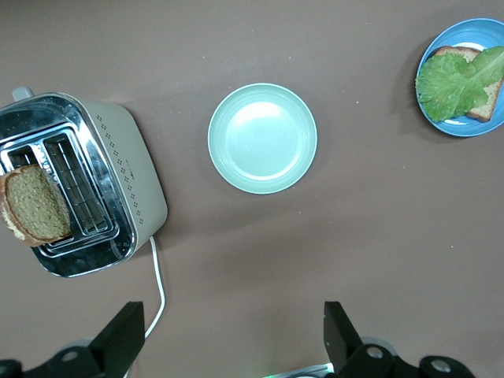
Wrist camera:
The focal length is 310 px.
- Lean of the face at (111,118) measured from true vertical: 1°
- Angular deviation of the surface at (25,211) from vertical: 9°
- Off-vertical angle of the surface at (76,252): 85°
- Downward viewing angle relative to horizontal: 80°
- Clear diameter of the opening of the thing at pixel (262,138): 0.185 m
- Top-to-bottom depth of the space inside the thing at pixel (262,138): 0.015 m
